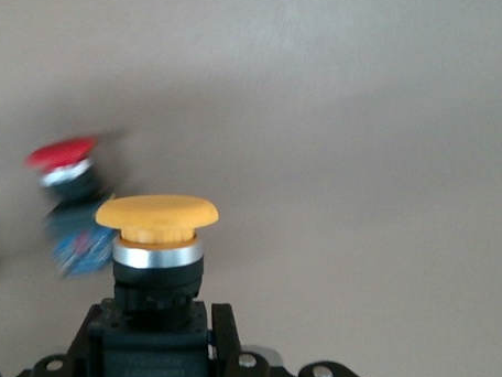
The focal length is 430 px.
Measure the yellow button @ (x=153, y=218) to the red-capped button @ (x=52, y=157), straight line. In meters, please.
About 0.137 meters
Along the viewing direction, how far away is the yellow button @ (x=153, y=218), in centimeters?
About 13.3 centimeters
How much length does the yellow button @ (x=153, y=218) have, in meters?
About 0.040 meters
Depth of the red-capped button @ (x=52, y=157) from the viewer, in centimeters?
About 25.0 centimeters
